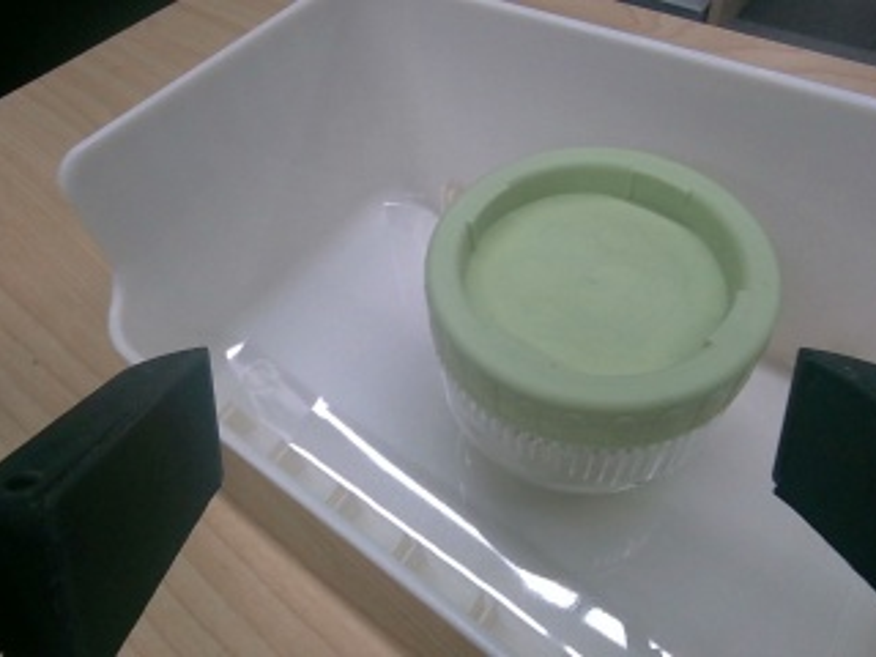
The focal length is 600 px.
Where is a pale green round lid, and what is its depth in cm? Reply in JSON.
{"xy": [603, 266], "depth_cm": 14.7}
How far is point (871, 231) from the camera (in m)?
0.157
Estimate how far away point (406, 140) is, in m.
0.242
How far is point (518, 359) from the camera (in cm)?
12.3
